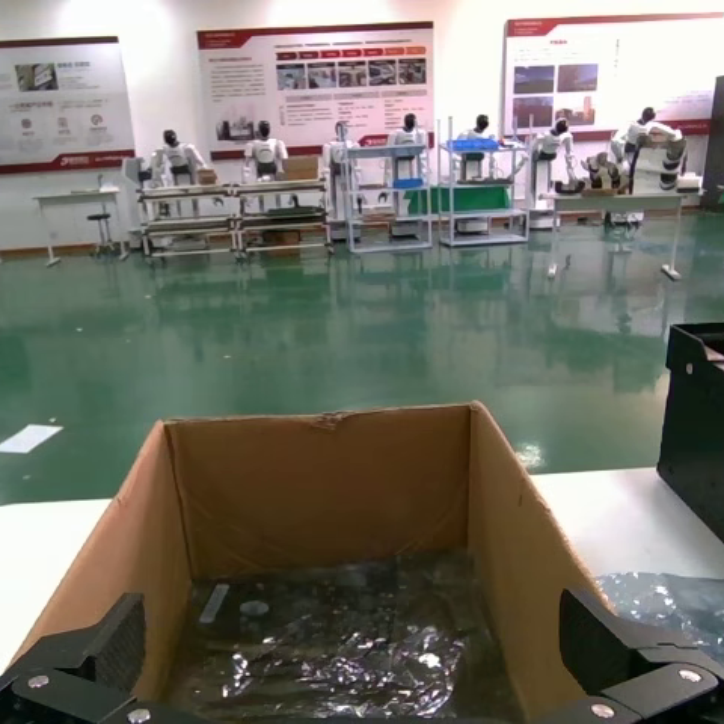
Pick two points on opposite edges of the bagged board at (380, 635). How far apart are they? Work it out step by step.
True size ≈ 21.7 cm
Edges: (183, 639), (489, 634)
Size in the image = √((489 − 183)² + (639 − 634)²) = 306 px
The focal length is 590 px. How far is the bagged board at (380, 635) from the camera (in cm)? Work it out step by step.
Depth = focal length × true size ÷ size in the image = 590 × 21.7 ÷ 306 = 41.8 cm
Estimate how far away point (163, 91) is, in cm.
653.2
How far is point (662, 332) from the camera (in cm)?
364.6
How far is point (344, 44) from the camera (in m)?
6.440
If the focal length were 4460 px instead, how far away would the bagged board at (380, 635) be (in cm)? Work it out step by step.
Depth = focal length × true size ÷ size in the image = 4460 × 21.7 ÷ 306 = 316.3 cm
